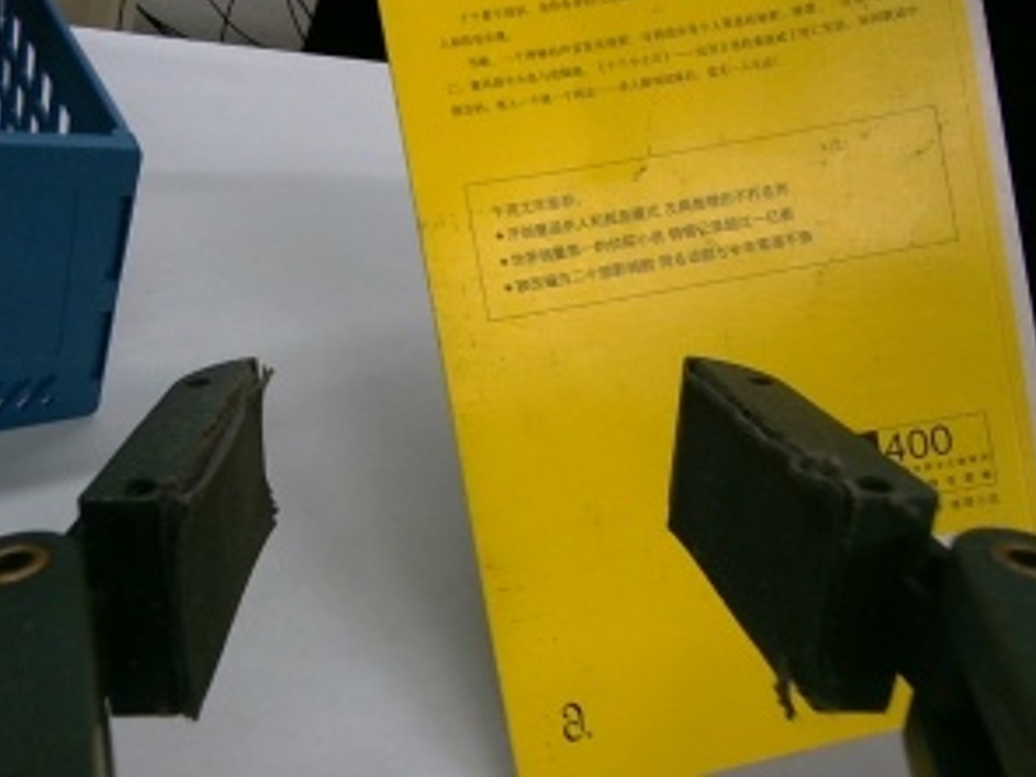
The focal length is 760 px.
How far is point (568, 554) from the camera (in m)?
0.192
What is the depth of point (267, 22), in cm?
199.8
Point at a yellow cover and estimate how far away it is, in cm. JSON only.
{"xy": [705, 166], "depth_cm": 19.0}
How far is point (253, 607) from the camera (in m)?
0.196
